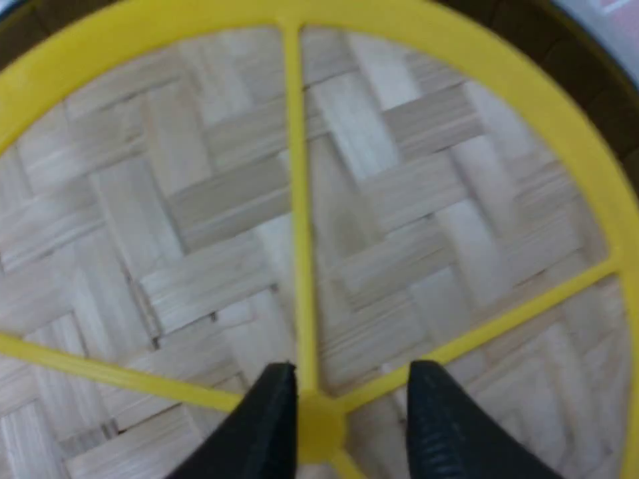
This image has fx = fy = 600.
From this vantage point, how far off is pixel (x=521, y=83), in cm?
15.7 cm.
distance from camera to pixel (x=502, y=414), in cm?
14.9 cm.
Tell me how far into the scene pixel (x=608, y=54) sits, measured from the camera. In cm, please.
16.2 cm.
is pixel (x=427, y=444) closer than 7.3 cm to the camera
No.
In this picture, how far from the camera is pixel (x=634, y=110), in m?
0.166 m.
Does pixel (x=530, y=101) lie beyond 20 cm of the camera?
No.
